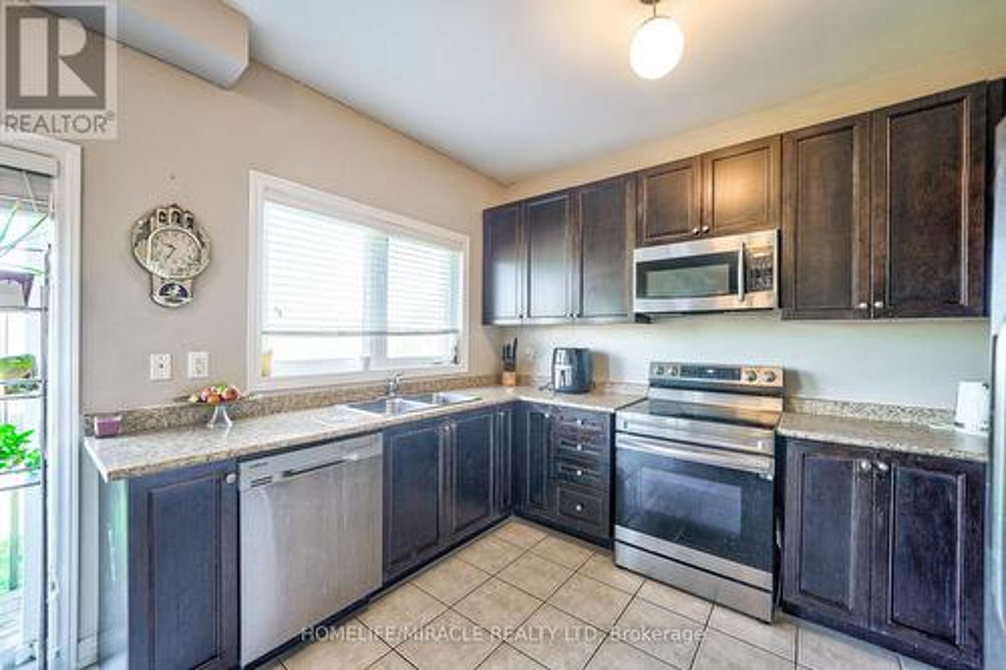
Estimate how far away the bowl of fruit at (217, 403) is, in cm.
183.4
